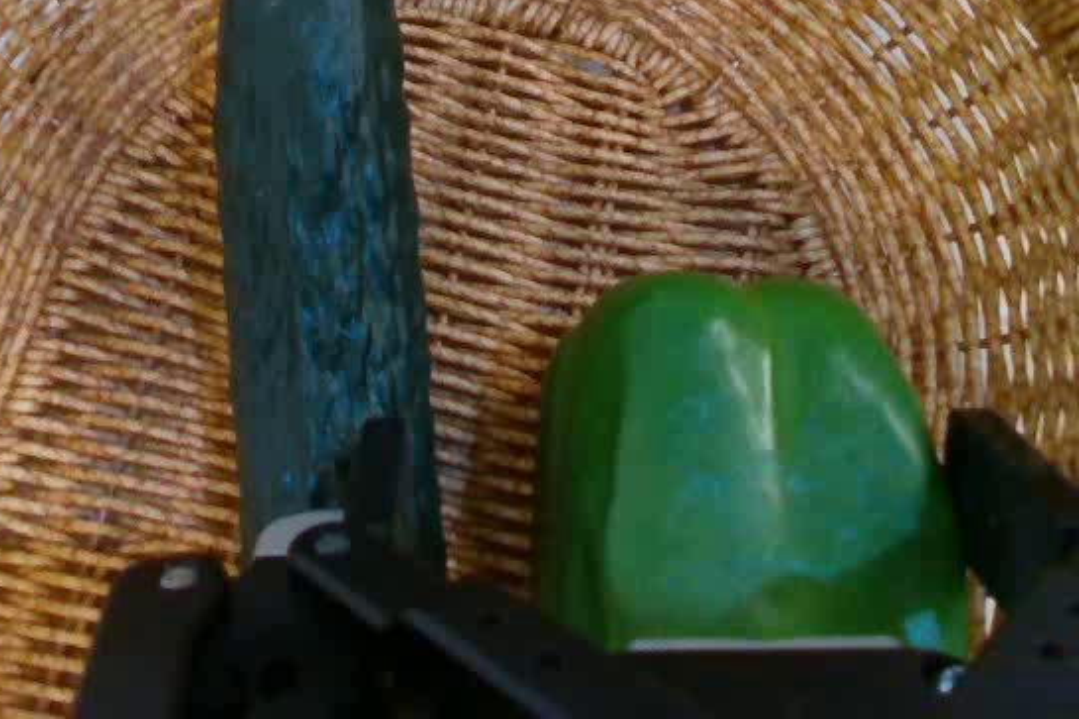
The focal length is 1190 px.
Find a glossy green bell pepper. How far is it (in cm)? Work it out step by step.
Location: (741, 462)
Opposite edges: (540, 458), (937, 468)
Apparent size = √((937 − 540)² + (468 − 458)²) = 397 px
Physical size ≈ 6.7 cm
Distance from the camera = focal length × physical size ÷ apparent size = 1190 × 6.7 ÷ 397 = 20.1 cm
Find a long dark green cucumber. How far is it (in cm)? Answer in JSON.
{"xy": [317, 165], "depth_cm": 19.8}
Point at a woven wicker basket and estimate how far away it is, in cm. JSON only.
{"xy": [30, 262], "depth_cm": 25.0}
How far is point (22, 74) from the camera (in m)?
0.249
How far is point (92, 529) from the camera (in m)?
0.236
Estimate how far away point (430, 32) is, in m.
0.273
